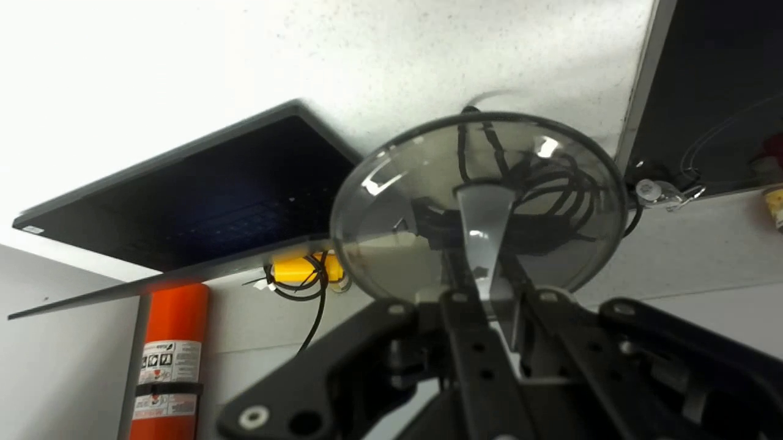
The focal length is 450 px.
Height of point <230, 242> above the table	0.6 in
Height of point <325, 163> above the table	0.6 in
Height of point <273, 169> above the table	0.6 in
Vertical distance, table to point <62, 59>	0.0 in
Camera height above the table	9.1 in
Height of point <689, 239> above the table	1.3 in
